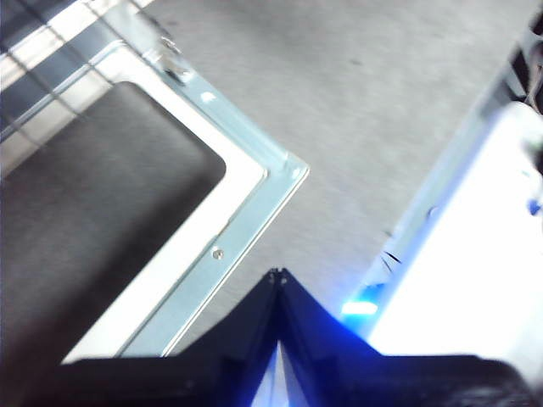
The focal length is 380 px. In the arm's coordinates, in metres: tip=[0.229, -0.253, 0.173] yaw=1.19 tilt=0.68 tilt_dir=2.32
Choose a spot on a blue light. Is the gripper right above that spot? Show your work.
Blue light: at (353, 307)
Going straight down, the gripper lands at: (215, 298)
Gap right in the picture ≈ 0.124 m
Gap up in the picture ≈ -0.008 m
Picture right, in the arm's axes = (cos(yaw), sin(yaw)) = (cos(1.19), sin(1.19)) = (0.372, 0.928)
Picture up, in the arm's axes = (-sin(yaw), cos(yaw)) = (-0.928, 0.372)
Move = gap right * picture right + gap up * picture up = 0.124 * (0.372, 0.928) + (-0.008) * (-0.928, 0.372) = (0.054, 0.112) m
Target = tip + move = (0.229, -0.253) + (0.054, 0.112) = (0.283, -0.141) m
Length of the move = sqrt(0.054^2 + 0.112^2) = 0.124 m
Lined up (within 0.02 m)? 0.124 >= 0.02, so no
